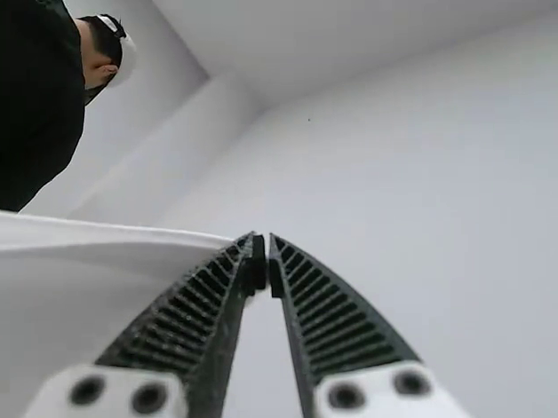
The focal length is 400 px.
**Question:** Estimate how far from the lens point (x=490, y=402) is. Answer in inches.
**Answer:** about 9.9 in

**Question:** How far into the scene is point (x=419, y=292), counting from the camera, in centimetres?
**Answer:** about 34.7 cm

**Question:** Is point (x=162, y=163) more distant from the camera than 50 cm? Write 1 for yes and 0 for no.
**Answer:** 1

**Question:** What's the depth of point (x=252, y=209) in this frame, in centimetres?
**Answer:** about 67.8 cm

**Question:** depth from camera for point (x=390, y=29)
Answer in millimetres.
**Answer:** about 714 mm

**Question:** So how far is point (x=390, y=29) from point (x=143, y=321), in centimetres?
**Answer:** about 74.5 cm

